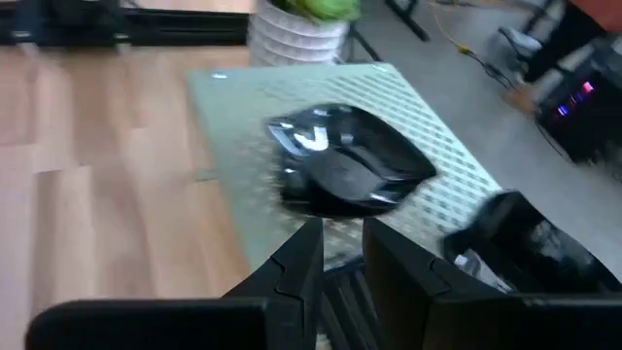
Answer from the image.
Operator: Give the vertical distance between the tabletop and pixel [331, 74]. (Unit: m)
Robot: Its height is 0.000 m.
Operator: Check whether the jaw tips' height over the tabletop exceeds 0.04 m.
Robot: yes
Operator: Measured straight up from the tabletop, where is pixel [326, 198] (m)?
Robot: It's 0.024 m up.
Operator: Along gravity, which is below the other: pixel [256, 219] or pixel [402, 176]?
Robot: It's pixel [256, 219].
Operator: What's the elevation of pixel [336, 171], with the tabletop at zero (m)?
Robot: Its height is 0.025 m.
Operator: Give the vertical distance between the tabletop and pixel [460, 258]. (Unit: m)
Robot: It's 0.028 m up.
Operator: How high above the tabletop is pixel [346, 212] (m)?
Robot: It's 0.020 m up.
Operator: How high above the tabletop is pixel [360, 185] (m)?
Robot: It's 0.027 m up.
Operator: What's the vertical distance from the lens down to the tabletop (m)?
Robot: It's 0.165 m up.
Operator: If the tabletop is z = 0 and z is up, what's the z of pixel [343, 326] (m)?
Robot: Its height is 0.018 m.
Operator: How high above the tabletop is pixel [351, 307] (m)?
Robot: Its height is 0.019 m.
